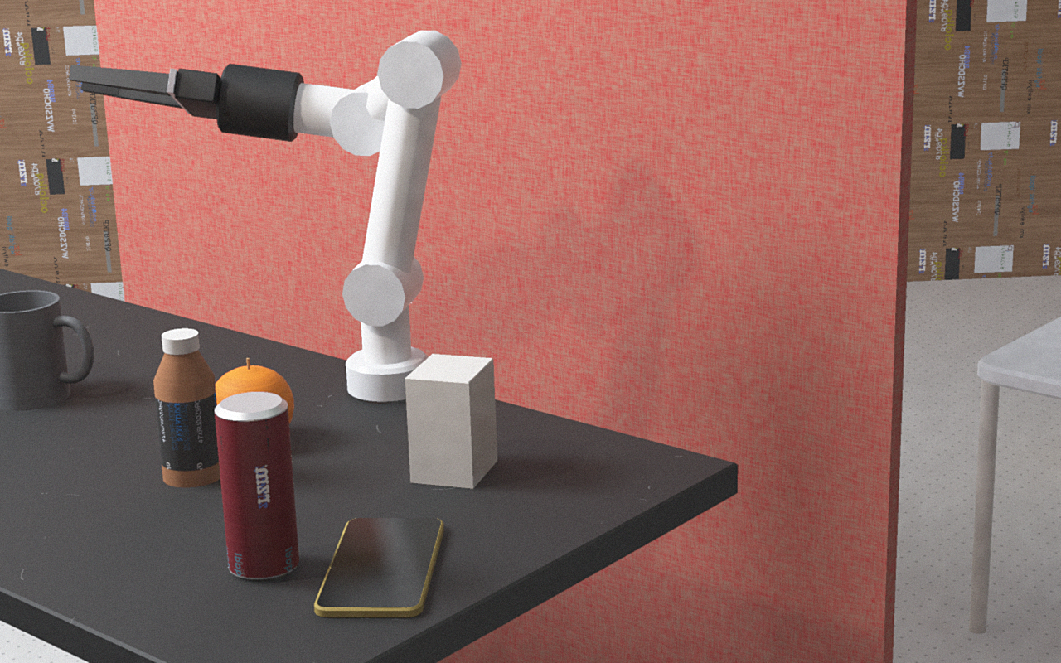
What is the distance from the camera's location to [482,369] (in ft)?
4.88

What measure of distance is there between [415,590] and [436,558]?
6.8cm

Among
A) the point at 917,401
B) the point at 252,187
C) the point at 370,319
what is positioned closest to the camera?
the point at 370,319

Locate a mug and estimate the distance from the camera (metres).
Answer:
[36,350], 1.689 metres

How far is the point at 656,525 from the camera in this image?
1.44m

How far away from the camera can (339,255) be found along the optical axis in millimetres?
2162

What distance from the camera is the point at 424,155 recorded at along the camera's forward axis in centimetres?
163.2

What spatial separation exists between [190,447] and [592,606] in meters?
0.68

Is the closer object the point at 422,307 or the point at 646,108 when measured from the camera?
the point at 646,108

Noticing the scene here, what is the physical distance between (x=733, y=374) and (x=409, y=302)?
35.6 cm

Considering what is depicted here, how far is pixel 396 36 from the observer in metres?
2.01

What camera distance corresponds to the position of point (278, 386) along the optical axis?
1.57m

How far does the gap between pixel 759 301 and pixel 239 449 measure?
2.171ft

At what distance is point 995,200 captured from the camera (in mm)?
4766

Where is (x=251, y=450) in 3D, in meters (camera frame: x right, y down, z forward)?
(-0.202, 0.086, 1.291)

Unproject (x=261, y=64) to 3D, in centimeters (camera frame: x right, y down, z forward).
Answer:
(-32.7, -32.5, 216.6)

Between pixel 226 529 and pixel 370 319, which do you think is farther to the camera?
pixel 370 319

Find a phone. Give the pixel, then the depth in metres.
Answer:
(380, 568), 1.323 metres

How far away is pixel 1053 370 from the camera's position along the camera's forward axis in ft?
8.94
